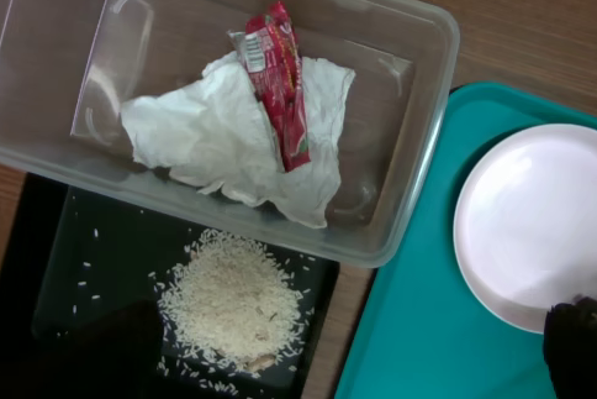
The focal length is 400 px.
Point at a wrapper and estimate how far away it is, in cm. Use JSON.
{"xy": [278, 78], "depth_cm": 34.2}
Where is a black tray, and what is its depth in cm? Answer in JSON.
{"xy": [33, 239], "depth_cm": 35.2}
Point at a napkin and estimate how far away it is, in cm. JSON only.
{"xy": [217, 140], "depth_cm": 34.8}
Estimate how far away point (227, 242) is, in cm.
36.7
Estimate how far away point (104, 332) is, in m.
0.07
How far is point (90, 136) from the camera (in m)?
0.36
